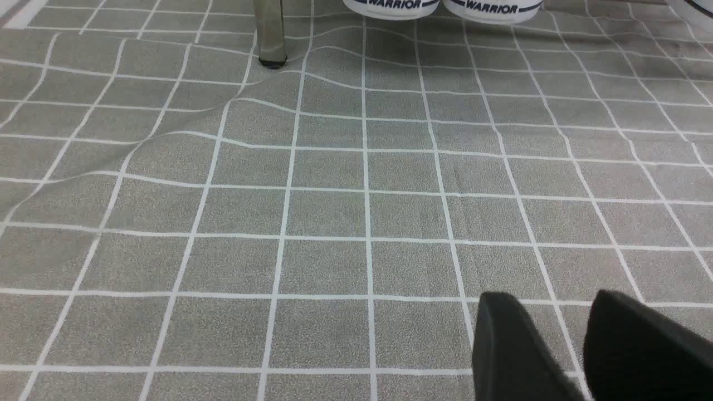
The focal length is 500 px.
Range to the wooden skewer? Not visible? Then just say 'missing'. missing
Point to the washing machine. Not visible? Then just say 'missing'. missing
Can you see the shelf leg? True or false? True.
